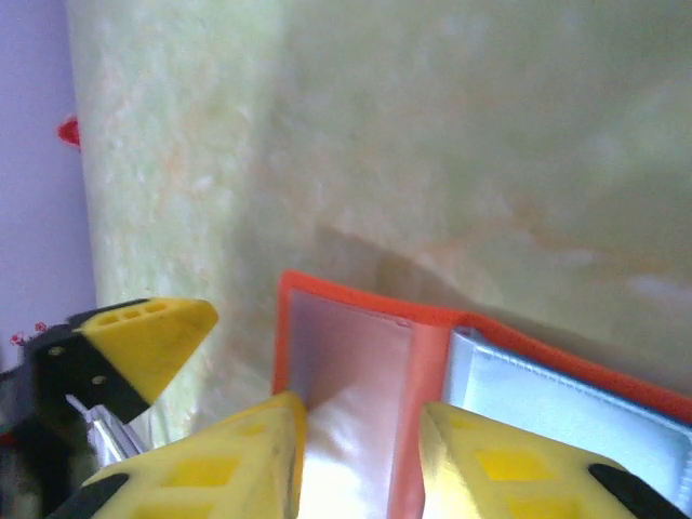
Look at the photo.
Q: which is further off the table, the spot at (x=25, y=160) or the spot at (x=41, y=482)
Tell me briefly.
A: It's the spot at (x=41, y=482).
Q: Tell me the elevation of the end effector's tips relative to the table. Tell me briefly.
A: The tips are 5.6 cm up.
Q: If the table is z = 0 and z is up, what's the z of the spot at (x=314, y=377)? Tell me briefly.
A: It's 1.6 cm up.
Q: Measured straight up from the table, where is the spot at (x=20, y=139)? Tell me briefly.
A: Its height is 4.2 cm.
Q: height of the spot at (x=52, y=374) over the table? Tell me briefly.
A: Its height is 9.0 cm.
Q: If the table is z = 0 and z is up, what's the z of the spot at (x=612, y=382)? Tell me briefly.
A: Its height is 0.0 cm.
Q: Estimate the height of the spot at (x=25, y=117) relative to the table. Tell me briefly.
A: It's 3.4 cm up.
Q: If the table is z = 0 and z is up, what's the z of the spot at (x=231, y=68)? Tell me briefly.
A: Its height is 0.0 cm.
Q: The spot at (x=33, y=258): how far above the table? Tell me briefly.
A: It's 4.5 cm up.
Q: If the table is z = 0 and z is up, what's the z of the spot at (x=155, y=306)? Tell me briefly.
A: It's 4.1 cm up.
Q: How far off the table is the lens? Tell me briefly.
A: The camera is at 11.6 cm.
